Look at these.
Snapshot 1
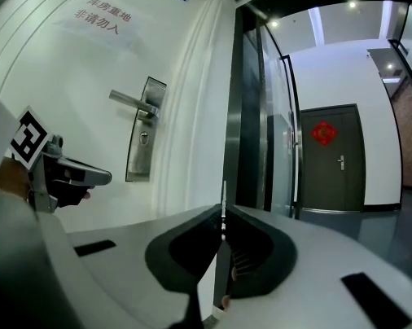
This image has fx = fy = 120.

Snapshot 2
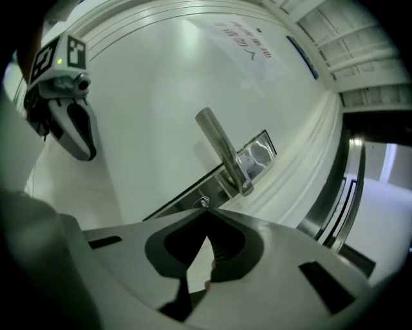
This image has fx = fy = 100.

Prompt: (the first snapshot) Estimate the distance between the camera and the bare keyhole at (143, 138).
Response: 1.1 feet

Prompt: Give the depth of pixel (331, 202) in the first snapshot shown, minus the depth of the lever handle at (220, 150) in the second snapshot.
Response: 5.1 feet

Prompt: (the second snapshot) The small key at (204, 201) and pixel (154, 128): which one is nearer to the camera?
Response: pixel (154, 128)

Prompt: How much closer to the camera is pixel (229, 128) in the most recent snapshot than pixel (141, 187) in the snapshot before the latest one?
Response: 0.6 feet

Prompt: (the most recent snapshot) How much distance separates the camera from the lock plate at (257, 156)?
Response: 0.6 feet

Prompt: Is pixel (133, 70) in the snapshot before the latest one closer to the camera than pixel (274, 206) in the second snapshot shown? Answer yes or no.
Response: no

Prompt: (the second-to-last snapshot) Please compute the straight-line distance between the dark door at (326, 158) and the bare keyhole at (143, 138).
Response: 9.6 feet

